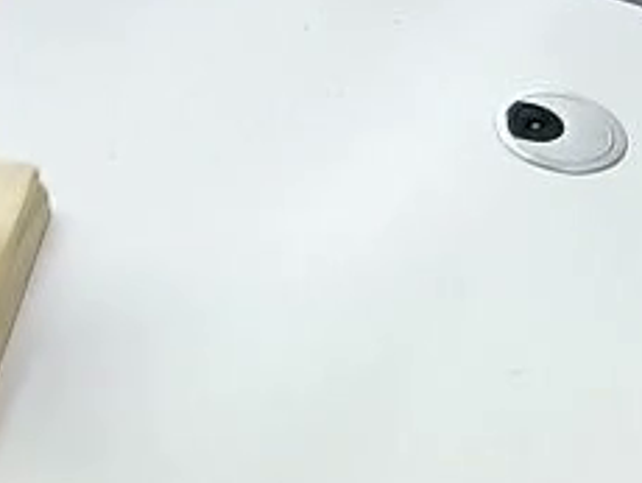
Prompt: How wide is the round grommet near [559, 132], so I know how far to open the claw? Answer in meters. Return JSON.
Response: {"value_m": 0.058}

